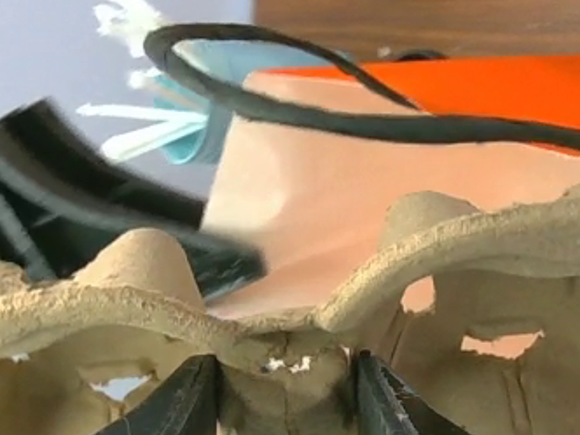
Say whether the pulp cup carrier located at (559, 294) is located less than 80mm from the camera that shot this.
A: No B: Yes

A: No

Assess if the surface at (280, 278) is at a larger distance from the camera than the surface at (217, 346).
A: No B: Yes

B: Yes

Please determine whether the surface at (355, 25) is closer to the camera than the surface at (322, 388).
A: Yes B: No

B: No

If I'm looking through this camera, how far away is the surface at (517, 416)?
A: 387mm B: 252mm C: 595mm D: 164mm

D: 164mm

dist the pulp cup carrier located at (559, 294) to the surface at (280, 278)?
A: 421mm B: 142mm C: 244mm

B: 142mm

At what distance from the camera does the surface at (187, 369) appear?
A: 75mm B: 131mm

B: 131mm

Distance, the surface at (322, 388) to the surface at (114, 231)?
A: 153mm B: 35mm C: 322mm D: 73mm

A: 153mm

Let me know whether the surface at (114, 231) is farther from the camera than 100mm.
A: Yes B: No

A: Yes

